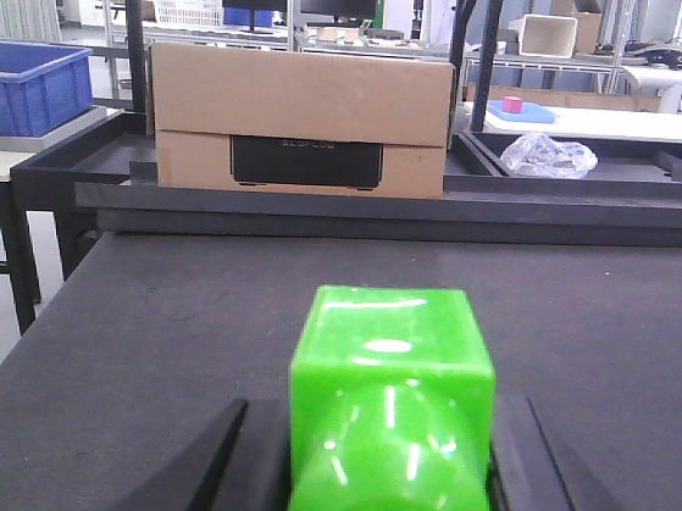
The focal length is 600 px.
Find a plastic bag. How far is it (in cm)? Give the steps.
Location: (534, 155)
Edges: (504, 152), (596, 158)
Apparent span = sqrt((596 - 504)^2 + (158 - 152)^2) = 92 px
Actual span: about 24.8 cm
Distance = focal length * actual span / apparent span = 600 * 24.8 / 92 = 161.7 cm
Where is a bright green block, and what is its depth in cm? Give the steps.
Location: (392, 371)
Edges: (292, 434), (488, 439)
Apparent span = sqrt((488 - 292)^2 + (439 - 434)^2) = 196 px
Actual span: about 2.9 cm
Distance = focal length * actual span / apparent span = 600 * 2.9 / 196 = 8.9 cm
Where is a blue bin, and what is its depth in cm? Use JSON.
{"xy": [44, 78], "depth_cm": 136.8}
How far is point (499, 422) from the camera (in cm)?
9.7
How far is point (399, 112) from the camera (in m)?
0.924
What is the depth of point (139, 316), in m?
0.721
